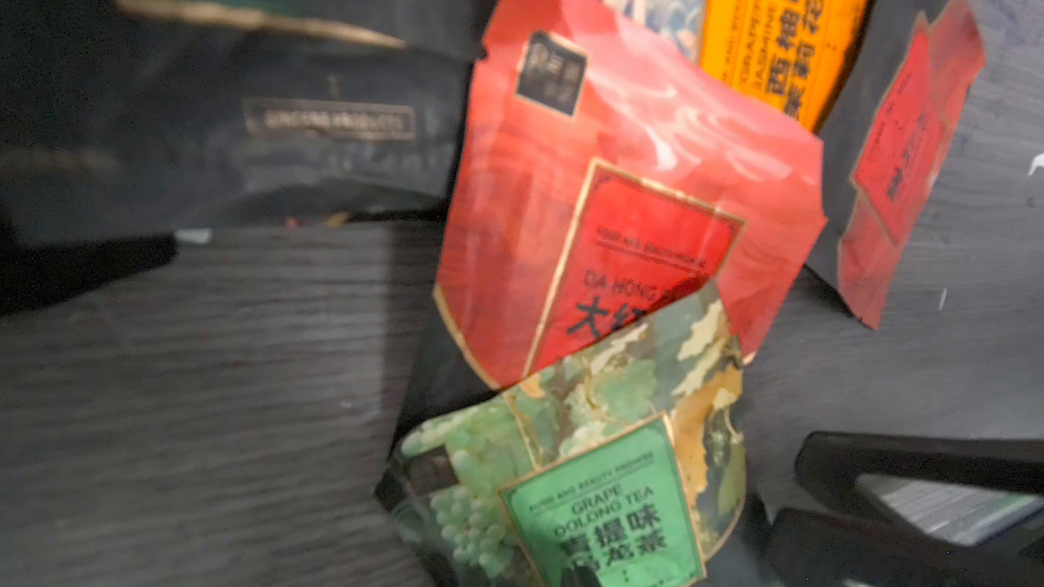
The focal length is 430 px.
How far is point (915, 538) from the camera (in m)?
0.082
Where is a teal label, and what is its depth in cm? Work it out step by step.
Pixel: (597, 512)
Endpoints: (535, 565), (685, 496)
Size in the image = √((685 - 535)² + (565 - 496)²) = 165 px
True size ≈ 3.3 cm
Distance = focal length × true size / size in the image = 430 × 3.3 / 165 = 8.6 cm
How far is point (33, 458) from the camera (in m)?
0.062
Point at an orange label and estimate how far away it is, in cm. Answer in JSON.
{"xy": [649, 238], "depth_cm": 7.6}
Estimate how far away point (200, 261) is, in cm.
6.7
